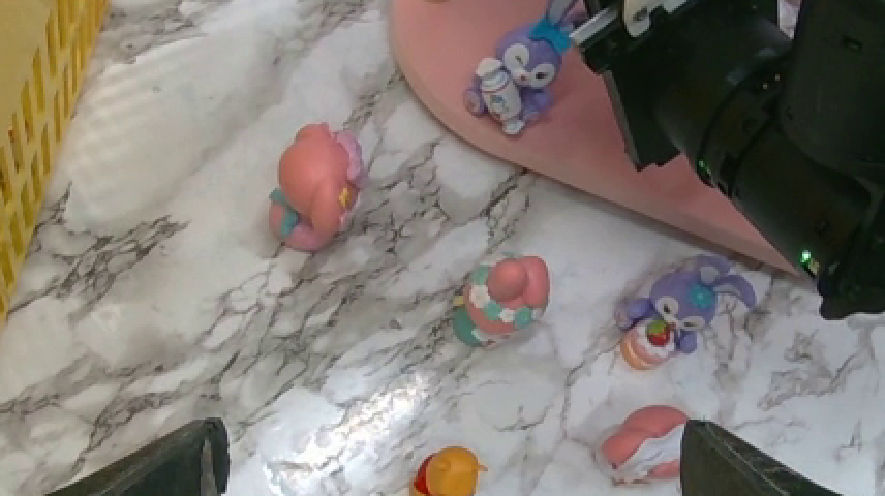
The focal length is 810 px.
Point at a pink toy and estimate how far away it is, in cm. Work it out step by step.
Location: (317, 191)
Edge pixels: (296, 248), (336, 130)
Apparent span = sqrt((336 - 296)^2 + (248 - 130)^2) = 125 px
Actual span: about 6.4 cm
Depth = focal length * actual span / apparent span = 810 * 6.4 / 125 = 41.5 cm
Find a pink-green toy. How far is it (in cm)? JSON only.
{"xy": [501, 298], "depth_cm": 39.0}
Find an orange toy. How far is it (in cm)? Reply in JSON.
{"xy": [443, 484], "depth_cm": 36.6}
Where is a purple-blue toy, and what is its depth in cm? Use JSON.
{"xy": [670, 315], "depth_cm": 44.1}
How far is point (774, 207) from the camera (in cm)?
27.7
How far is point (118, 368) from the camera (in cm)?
37.8
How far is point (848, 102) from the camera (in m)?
0.219
